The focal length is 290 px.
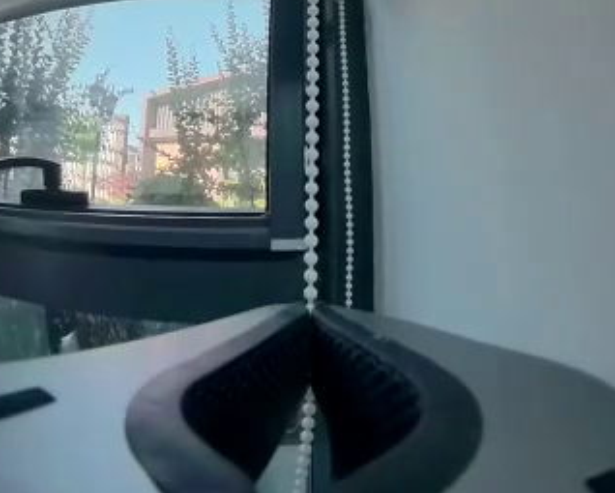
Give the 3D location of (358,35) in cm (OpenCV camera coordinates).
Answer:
(4.3, -17.0, 19.5)

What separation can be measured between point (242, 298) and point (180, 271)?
6.2cm

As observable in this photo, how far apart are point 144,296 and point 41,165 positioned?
0.251 m

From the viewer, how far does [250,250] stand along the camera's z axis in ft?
0.845

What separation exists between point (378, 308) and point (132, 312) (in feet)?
0.746

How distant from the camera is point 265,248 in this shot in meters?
0.254

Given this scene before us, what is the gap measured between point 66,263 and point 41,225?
1.82 inches

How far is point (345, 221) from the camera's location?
0.219 m

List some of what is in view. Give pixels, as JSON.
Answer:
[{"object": "window", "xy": [118, 111]}]

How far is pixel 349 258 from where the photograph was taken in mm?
224

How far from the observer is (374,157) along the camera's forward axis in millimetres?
211

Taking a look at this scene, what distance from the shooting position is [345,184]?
21.4 centimetres

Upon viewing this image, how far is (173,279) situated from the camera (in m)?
0.267

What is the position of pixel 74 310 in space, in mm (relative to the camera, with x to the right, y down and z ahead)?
(-238, 79, 266)

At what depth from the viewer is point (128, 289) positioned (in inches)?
10.44
